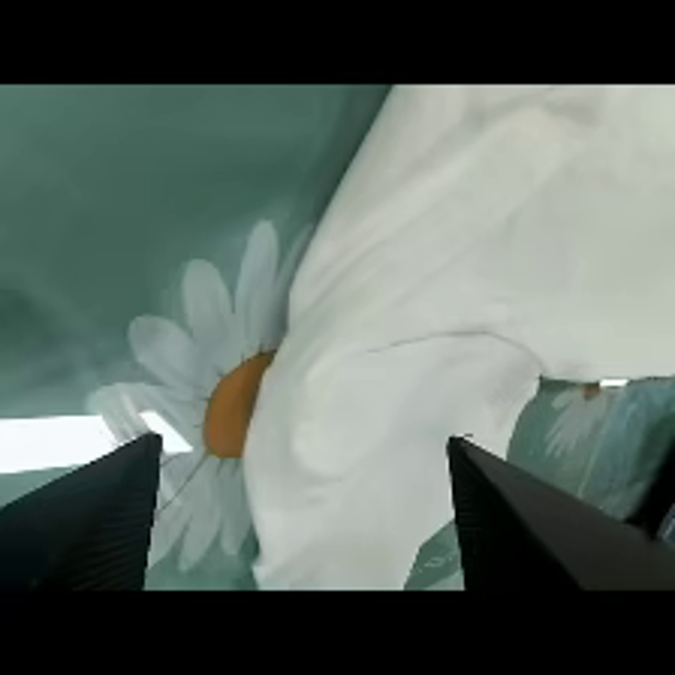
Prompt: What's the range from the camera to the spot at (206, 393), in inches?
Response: 8.5 in

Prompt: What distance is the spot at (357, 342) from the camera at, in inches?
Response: 10.2 in

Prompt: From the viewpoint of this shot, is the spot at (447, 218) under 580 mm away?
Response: yes

